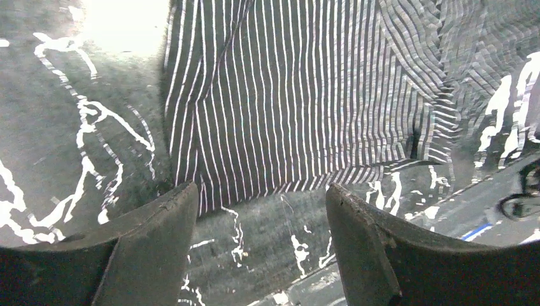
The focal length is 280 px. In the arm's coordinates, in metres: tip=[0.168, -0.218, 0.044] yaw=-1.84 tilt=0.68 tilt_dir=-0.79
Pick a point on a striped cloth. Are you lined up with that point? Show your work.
Striped cloth: pixel (323, 89)
Where the gripper would land if lowered straight down: (244, 171)
Gap right in the picture ≈ 0.052 m
Gap up in the picture ≈ 0.050 m
Picture right, in the arm's axes = (cos(yaw), sin(yaw)) = (cos(-1.84), sin(-1.84)) = (-0.266, -0.964)
Picture up, in the arm's axes = (-sin(yaw), cos(yaw)) = (0.964, -0.266)
Move = gap right · picture right + gap up · picture up = 0.052 · (-0.266, -0.964) + 0.050 · (0.964, -0.266) = (0.034, -0.063) m
New position = tip + move = (0.168, -0.218) + (0.034, -0.063) = (0.202, -0.281) m
Distance to move = √(0.034² + (-0.063)²) = 0.072 m
Lined up (within 0.02 m)? 0.072 ≥ 0.02, so no
